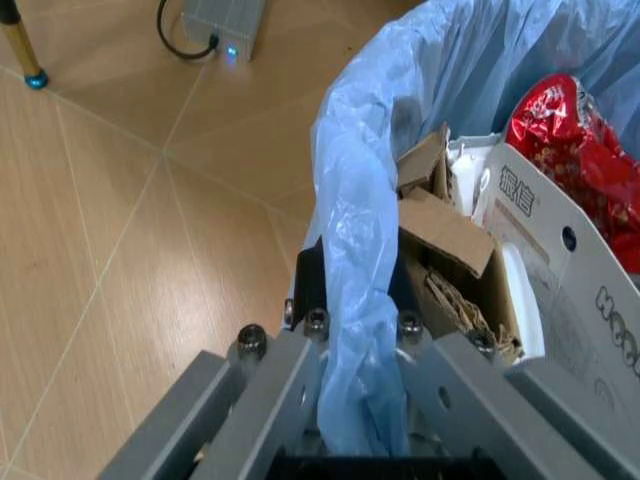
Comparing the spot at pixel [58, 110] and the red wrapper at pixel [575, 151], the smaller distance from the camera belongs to the red wrapper at pixel [575, 151].
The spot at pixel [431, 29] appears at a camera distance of 11.4 cm.
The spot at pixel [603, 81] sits 15.0 cm from the camera.
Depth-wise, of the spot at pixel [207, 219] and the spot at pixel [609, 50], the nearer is the spot at pixel [609, 50].
